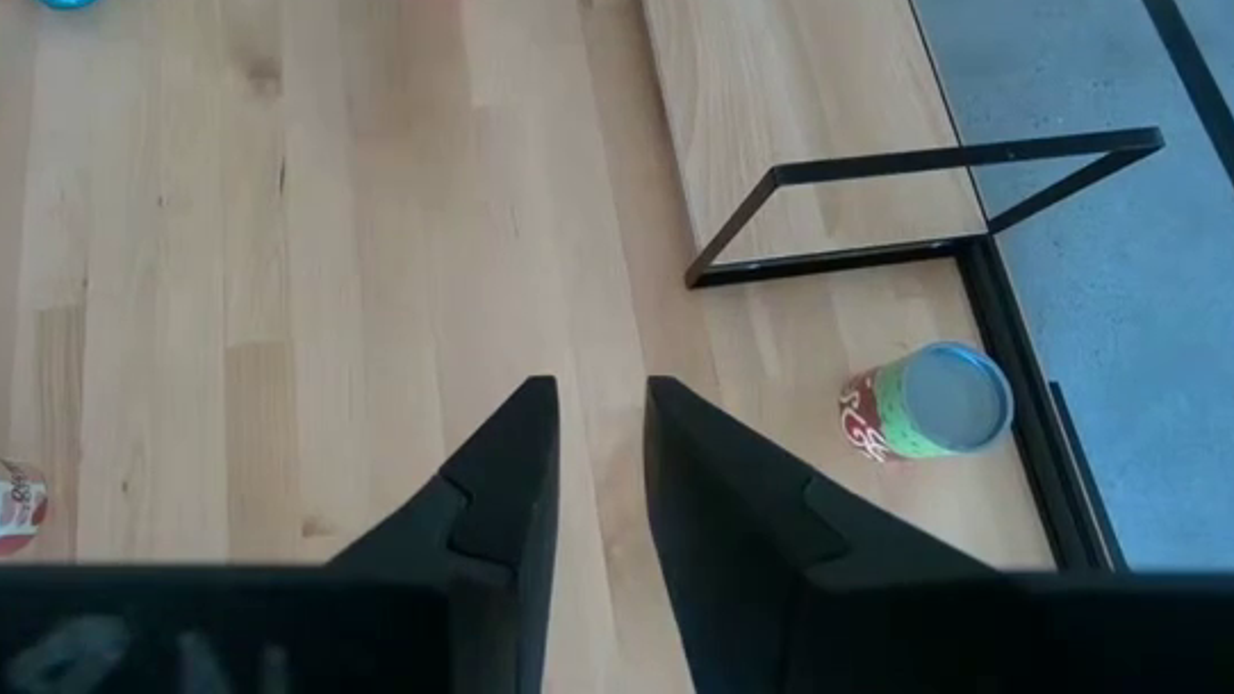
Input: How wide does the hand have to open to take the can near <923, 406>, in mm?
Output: The can near <923, 406>: about 60 mm.
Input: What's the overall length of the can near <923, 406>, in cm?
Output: Maybe 9.8 cm.
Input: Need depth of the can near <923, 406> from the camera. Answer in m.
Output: 0.422 m or so.
